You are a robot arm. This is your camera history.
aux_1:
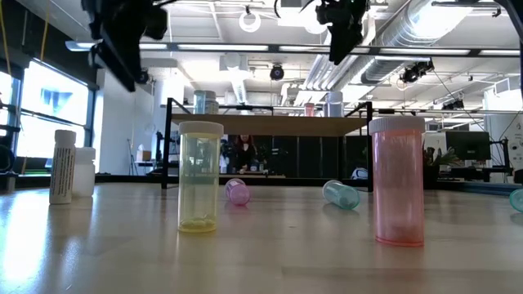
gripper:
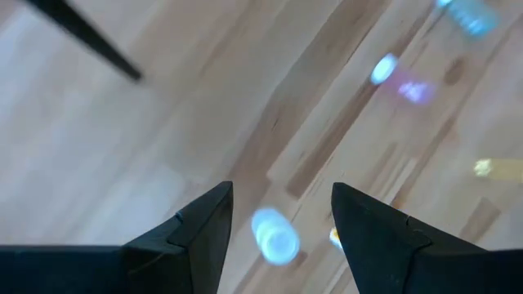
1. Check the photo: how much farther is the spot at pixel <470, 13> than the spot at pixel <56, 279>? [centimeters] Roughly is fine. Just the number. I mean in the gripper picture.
25
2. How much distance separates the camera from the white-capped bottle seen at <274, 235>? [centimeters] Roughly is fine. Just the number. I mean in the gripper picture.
21
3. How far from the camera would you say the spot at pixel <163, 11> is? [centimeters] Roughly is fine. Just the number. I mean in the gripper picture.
25
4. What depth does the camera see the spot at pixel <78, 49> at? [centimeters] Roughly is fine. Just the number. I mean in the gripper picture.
24
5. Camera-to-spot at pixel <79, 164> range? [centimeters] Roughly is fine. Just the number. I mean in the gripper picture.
24
